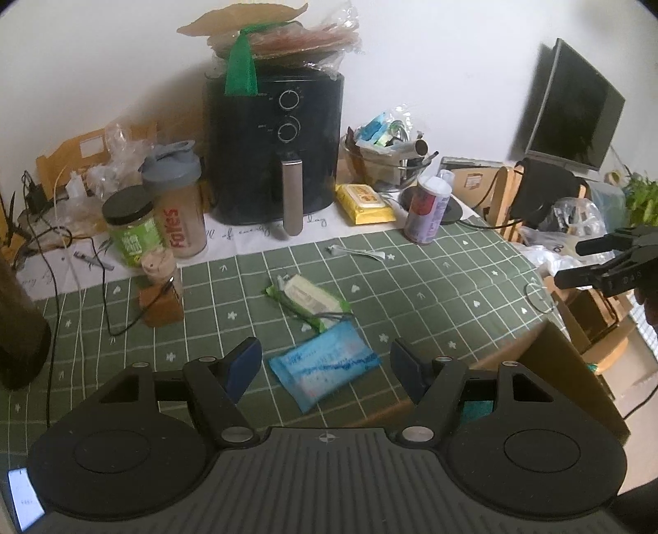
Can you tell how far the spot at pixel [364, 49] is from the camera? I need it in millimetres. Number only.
688
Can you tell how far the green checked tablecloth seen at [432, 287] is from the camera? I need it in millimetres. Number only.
503
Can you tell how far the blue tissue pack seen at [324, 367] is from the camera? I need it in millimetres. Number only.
366
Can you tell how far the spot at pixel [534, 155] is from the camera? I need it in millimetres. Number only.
1043
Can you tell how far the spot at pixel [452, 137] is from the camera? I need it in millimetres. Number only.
995
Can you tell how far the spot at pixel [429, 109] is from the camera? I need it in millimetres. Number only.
889
